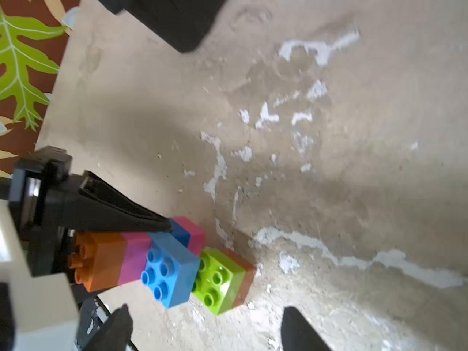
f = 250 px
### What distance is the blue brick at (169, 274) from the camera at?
Looks like 158 mm.

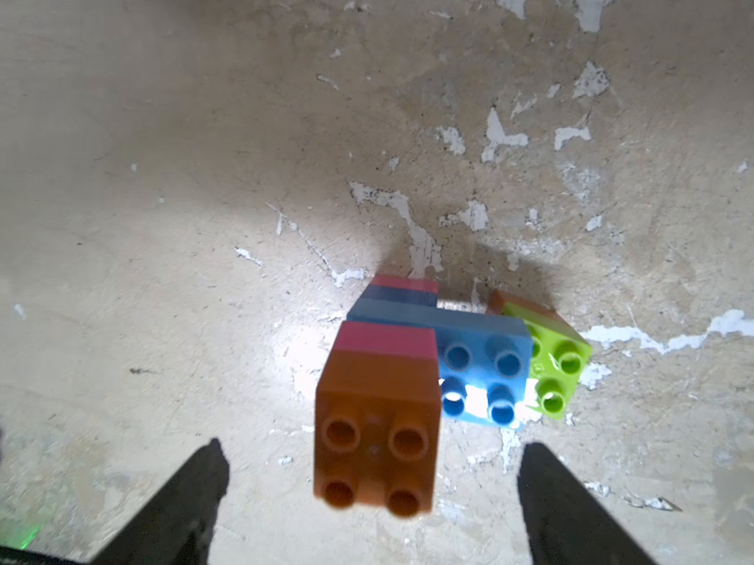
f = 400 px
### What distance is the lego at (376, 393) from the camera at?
Looks like 97 mm.

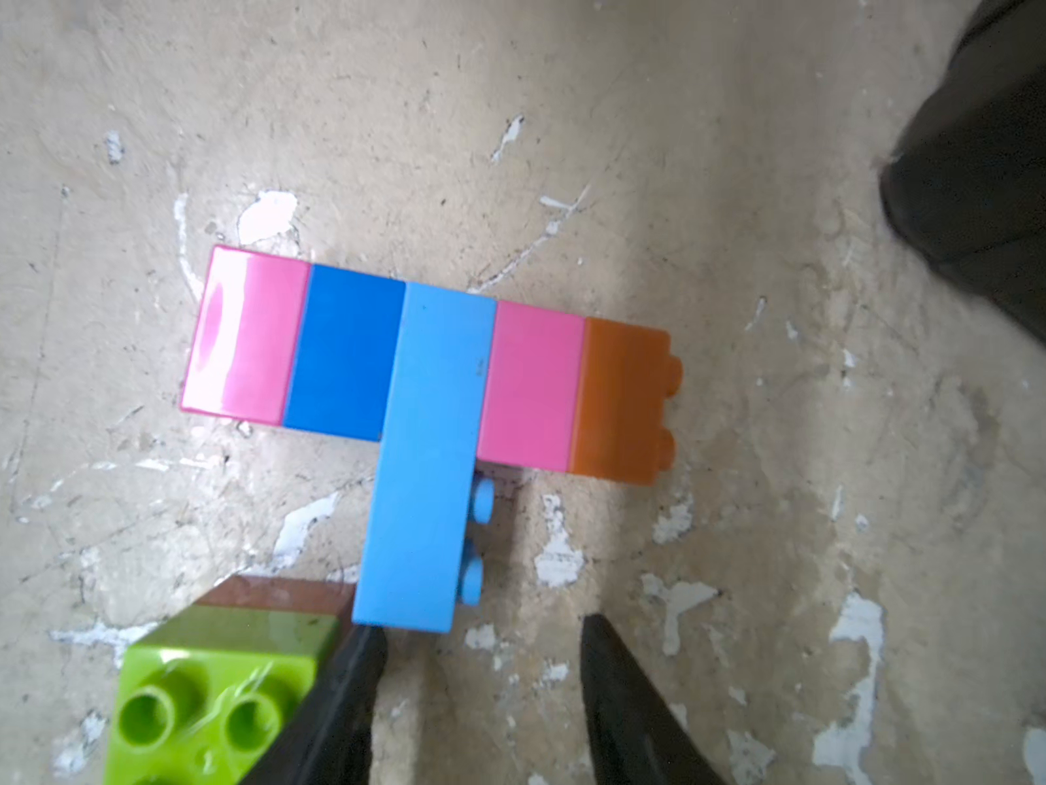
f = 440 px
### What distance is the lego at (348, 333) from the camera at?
Looks like 88 mm.

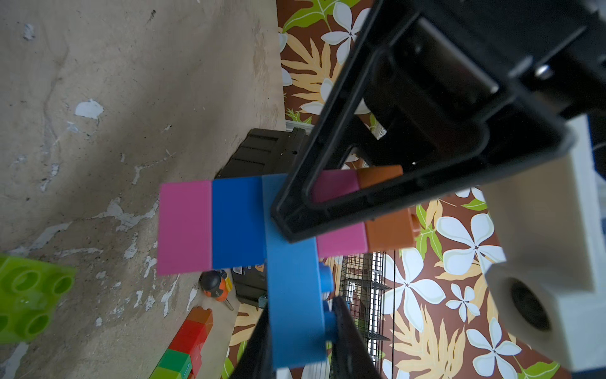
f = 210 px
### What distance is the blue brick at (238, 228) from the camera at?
Looks like 79 mm.

